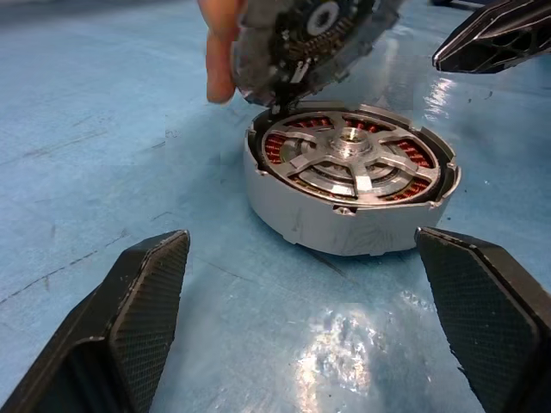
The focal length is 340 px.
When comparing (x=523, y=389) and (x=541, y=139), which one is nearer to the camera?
(x=523, y=389)

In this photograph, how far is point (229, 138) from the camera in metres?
0.210

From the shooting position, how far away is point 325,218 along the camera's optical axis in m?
0.118

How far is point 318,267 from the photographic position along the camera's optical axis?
0.445 ft

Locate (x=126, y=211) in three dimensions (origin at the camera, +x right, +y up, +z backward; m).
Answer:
(-0.067, 0.000, -0.153)

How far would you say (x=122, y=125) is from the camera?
21.3 cm

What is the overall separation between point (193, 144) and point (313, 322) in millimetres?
130

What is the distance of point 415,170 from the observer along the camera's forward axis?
0.456 ft

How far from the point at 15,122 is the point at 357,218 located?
0.712ft

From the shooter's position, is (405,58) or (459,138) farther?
(405,58)

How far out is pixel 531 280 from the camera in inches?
2.60

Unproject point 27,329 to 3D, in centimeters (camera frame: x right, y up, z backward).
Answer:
(-8.0, -3.8, -10.8)

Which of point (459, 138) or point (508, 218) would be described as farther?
point (459, 138)

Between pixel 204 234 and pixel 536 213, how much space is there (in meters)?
0.168

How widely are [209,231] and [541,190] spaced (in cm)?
18.6

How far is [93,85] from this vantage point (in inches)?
10.08

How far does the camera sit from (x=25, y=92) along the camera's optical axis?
9.42 inches

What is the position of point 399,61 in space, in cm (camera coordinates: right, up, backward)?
(13.4, 16.2, -36.1)

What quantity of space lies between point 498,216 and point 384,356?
10.8cm

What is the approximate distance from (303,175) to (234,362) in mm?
74

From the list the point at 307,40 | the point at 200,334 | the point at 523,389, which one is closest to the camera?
the point at 523,389

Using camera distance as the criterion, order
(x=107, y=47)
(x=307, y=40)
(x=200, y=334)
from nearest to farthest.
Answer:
(x=200, y=334) < (x=307, y=40) < (x=107, y=47)

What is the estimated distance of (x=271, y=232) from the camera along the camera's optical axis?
0.149 metres
